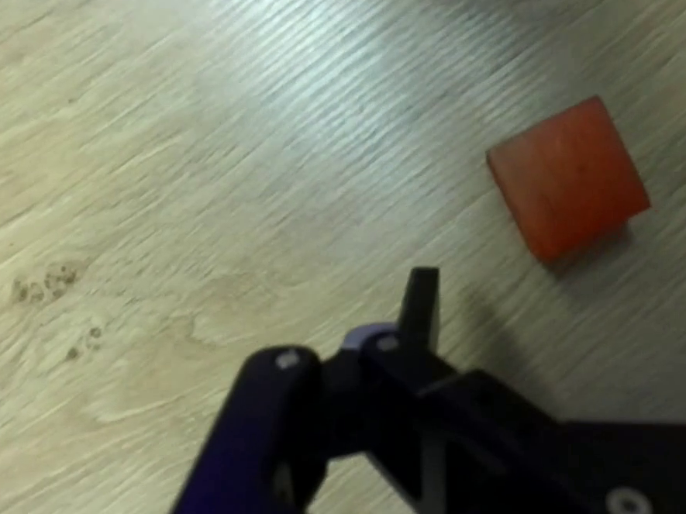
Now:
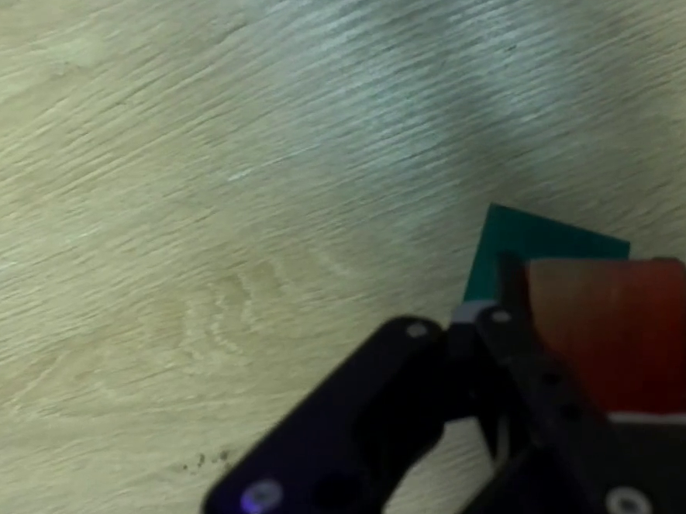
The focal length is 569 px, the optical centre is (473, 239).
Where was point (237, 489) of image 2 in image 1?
on the gripper
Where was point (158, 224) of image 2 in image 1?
hidden
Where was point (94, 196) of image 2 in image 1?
hidden
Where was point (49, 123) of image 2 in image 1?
hidden
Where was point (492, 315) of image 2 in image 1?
on the gripper
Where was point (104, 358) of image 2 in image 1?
out of view
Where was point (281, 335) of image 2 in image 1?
out of view
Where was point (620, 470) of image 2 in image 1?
on the gripper
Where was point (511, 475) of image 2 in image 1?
on the gripper
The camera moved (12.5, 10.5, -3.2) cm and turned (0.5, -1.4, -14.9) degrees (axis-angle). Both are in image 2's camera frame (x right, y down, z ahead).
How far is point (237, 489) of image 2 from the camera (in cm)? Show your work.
Same point in image 1: it moves with the camera, so can't triangulate
Depth by eye ≈ 7.9 cm
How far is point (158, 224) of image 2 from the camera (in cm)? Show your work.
Same point in image 1: hidden, so can't triangulate
Depth by eye ≈ 24.4 cm
